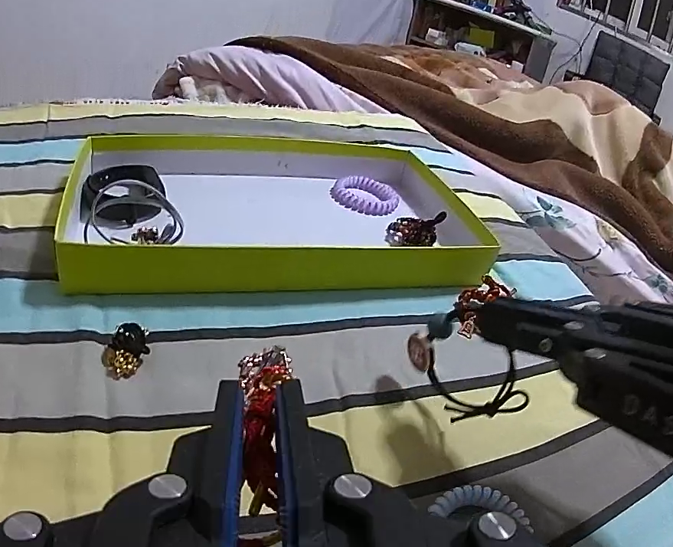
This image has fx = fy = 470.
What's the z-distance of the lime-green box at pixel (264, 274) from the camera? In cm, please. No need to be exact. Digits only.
26
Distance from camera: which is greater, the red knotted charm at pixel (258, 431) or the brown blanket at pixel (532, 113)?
brown blanket
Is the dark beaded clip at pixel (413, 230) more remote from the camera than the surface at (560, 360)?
yes
